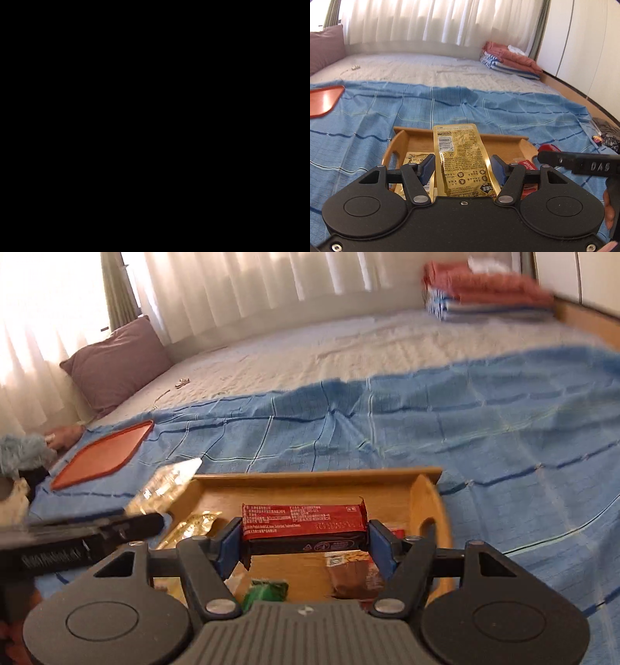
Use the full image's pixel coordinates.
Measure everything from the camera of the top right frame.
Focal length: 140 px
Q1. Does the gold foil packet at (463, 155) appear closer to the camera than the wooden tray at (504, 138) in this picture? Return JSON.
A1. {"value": true}

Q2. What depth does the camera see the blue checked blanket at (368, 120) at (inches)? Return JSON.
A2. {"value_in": 13.1}

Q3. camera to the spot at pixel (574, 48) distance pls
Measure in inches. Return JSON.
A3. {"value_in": 33.9}

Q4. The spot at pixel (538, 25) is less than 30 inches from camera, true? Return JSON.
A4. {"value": false}

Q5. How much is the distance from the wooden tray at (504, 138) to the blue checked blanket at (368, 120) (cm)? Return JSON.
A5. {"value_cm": 37.8}

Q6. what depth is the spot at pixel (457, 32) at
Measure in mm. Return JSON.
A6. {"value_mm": 1234}

